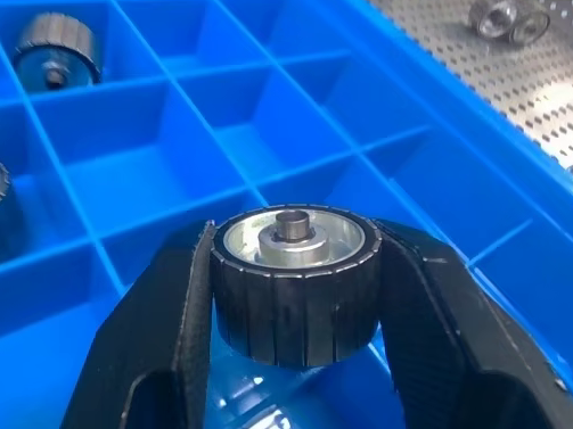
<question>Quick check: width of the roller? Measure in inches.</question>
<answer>1.2 inches.</answer>
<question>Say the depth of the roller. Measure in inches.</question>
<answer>2.9 inches.</answer>
